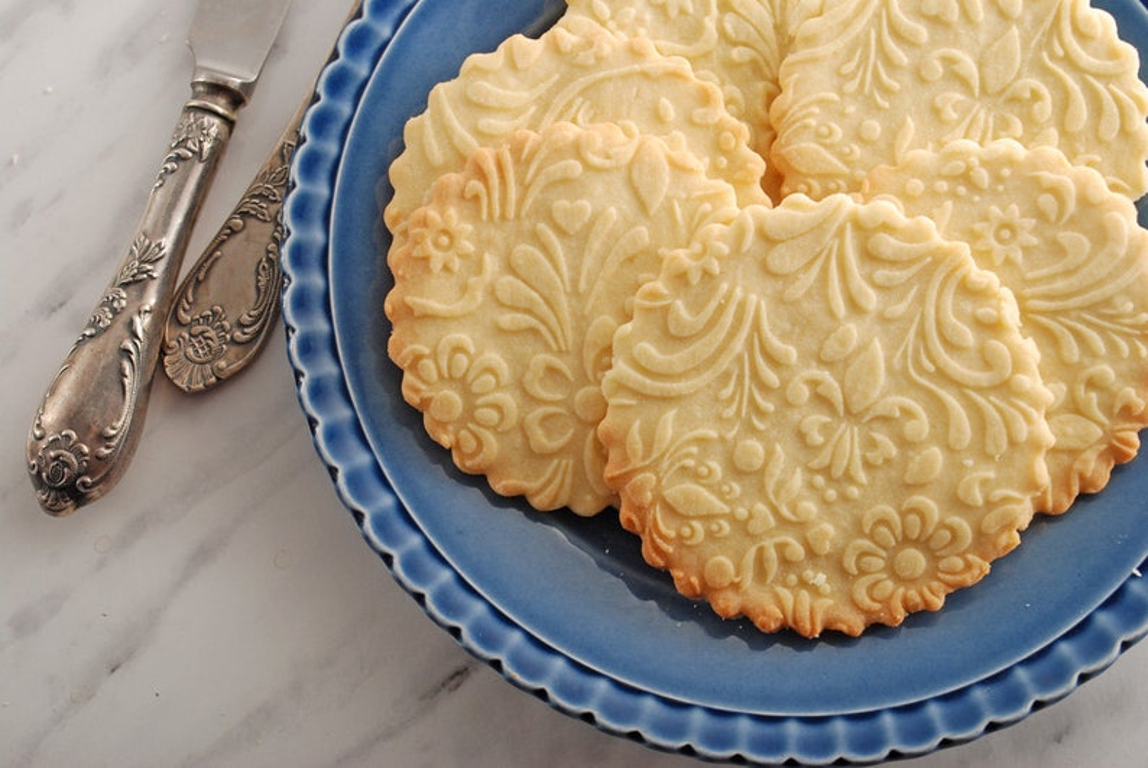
Who's farther from the camera here, the ornate silver handle at (127, 326) or the embossed cookie at (824, 417)? Tell me briefly.
Farther: the ornate silver handle
camera to pixel (557, 408) distance pls
Tell me briefly.
29.1cm, roughly.
How long would a straight line from pixel (606, 660) to pixel (557, 408) be? Tell me briefly.
They're about 4.6cm apart.
What distance separates the embossed cookie at (824, 417) from the ornate silver handle at (127, 326)? Tell me briefly.
14.1cm
